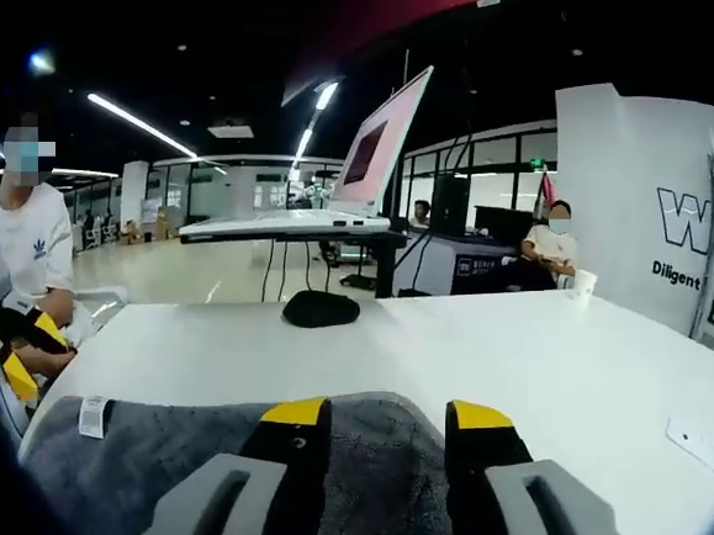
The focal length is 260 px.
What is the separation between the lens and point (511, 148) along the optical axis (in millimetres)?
3040

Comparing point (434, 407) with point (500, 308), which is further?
point (500, 308)

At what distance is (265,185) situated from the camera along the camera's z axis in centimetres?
523.1

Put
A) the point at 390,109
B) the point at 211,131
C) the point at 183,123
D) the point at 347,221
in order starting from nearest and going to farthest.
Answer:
the point at 347,221
the point at 390,109
the point at 183,123
the point at 211,131

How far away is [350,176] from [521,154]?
3605 millimetres

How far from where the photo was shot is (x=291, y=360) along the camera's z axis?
23.8 cm

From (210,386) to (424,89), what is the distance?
1.395ft

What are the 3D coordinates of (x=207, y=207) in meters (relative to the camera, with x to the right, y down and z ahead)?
(-3.314, -1.356, 4.993)

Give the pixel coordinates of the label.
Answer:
(93, 416)

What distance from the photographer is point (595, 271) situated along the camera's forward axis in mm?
1552

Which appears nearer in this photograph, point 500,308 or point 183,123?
point 500,308

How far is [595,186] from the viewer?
1494 millimetres

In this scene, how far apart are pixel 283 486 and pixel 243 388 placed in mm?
166

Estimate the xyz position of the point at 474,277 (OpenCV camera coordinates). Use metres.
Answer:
(0.947, 0.078, 1.965)

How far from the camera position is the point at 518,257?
1.903 metres

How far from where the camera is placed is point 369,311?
0.379m

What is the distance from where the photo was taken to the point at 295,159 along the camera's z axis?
5.227m

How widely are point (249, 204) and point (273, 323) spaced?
558.7 cm
